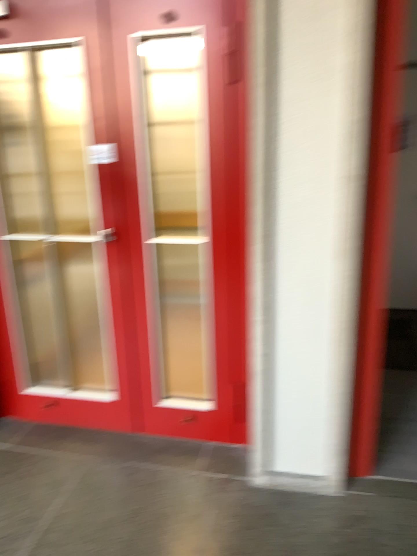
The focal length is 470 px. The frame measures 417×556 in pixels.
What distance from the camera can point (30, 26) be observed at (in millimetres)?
2037

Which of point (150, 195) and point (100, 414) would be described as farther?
point (100, 414)

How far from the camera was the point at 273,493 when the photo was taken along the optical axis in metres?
2.07

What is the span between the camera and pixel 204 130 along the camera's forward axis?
6.48 feet

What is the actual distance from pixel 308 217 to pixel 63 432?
178cm

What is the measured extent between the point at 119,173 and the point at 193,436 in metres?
1.38

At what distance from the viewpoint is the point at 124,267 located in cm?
226

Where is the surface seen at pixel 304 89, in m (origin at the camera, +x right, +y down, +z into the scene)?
(0.33, -0.66, 1.65)

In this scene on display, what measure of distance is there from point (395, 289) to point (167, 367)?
2177mm

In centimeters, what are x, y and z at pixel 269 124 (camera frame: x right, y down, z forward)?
(22, -55, 168)

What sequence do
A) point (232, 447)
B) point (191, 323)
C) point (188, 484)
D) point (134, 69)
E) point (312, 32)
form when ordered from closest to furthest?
point (312, 32) → point (134, 69) → point (188, 484) → point (232, 447) → point (191, 323)

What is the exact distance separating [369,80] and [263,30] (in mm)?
400

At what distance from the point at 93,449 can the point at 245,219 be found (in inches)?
55.6

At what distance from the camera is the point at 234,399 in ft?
7.64

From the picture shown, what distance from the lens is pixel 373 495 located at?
6.71 feet

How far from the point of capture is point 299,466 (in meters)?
2.11

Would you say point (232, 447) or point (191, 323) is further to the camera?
point (191, 323)

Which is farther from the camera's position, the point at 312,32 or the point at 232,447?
the point at 232,447

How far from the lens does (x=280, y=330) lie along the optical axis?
1.92m

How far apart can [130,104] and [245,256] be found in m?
0.83

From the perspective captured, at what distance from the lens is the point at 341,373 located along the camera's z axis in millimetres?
1896

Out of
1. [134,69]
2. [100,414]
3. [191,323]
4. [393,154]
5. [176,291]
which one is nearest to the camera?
[393,154]

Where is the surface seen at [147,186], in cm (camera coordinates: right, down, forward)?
(-28, -41, 215)
